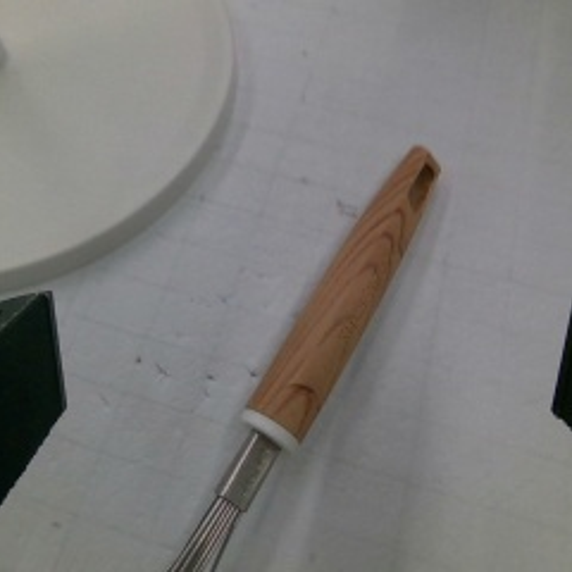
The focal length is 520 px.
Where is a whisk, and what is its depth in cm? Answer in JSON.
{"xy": [311, 358], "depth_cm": 15.2}
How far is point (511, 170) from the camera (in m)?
0.209
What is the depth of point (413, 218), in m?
0.184
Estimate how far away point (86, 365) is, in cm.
17.2
